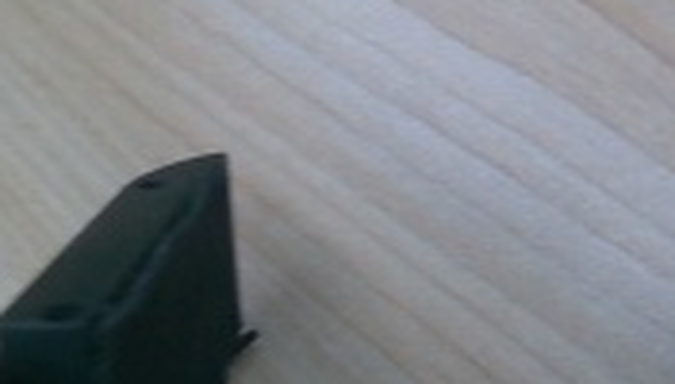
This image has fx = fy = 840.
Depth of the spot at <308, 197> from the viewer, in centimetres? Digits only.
11.6

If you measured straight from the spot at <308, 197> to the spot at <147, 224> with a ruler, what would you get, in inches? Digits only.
1.7

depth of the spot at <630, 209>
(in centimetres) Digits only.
11.0

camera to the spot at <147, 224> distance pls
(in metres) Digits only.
0.076

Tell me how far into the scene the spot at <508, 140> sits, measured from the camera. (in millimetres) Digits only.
117

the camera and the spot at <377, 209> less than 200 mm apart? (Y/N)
Y

